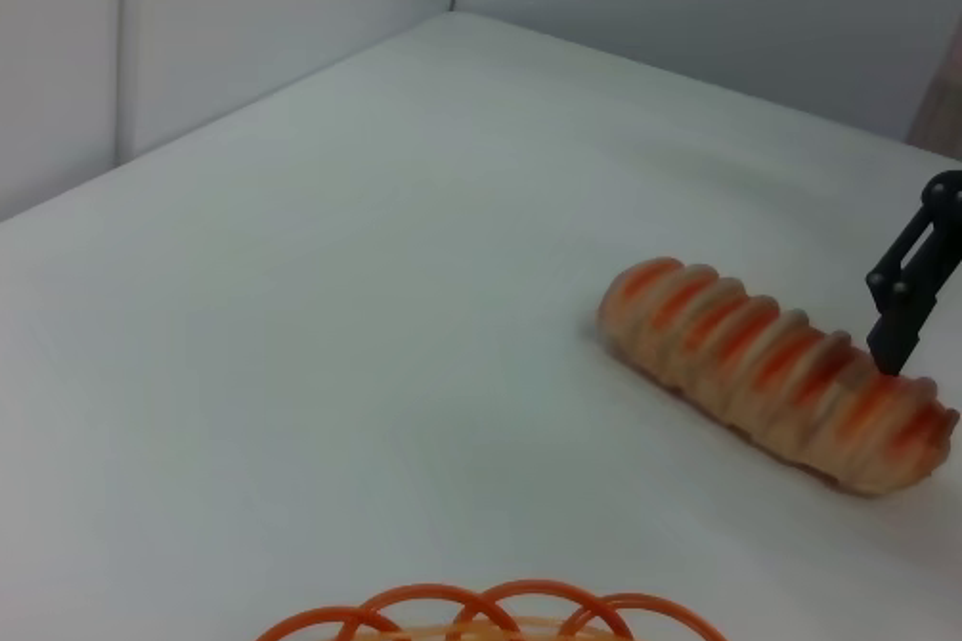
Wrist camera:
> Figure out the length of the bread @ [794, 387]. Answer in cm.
14 cm
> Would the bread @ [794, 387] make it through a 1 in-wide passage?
Nope
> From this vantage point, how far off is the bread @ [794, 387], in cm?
42 cm
